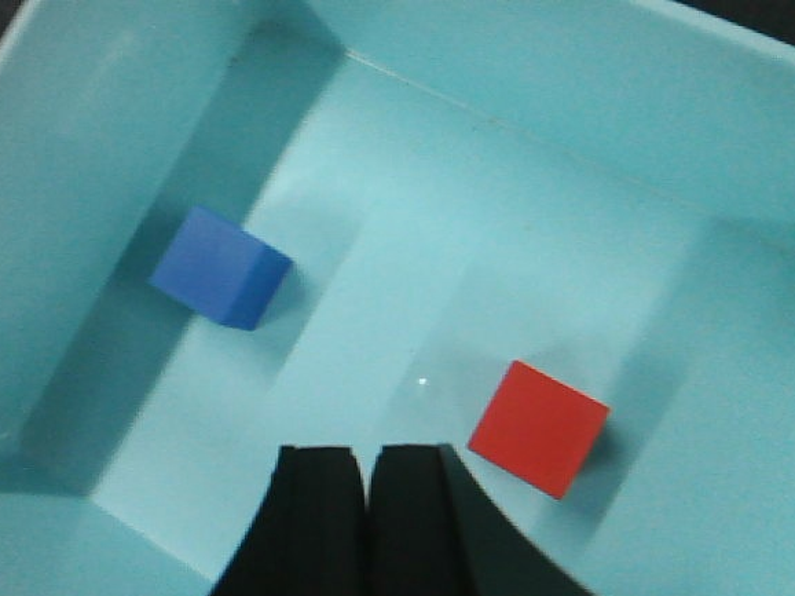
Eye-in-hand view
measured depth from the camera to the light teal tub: 29 centimeters
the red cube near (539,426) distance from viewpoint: 23 centimeters
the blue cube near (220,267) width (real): 5 centimeters
